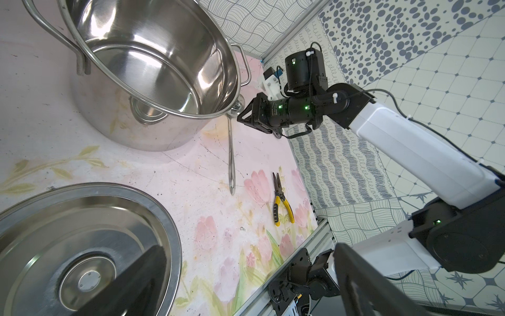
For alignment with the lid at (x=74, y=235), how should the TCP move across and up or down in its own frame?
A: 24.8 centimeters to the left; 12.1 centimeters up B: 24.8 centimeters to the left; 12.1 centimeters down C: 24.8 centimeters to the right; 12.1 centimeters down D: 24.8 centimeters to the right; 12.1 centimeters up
B: 24.8 centimeters to the left; 12.1 centimeters down
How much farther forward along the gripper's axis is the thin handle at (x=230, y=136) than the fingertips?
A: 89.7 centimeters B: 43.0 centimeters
B: 43.0 centimeters
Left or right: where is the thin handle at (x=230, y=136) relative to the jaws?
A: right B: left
B: left
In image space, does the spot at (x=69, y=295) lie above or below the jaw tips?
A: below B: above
A: below
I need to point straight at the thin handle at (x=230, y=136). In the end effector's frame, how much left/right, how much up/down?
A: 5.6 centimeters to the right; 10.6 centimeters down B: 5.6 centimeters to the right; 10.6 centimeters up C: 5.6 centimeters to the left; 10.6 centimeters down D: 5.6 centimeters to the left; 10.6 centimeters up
C: 5.6 centimeters to the left; 10.6 centimeters down
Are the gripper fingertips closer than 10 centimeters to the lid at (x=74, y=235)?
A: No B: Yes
A: No
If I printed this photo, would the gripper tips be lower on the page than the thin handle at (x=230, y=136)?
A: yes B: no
A: yes
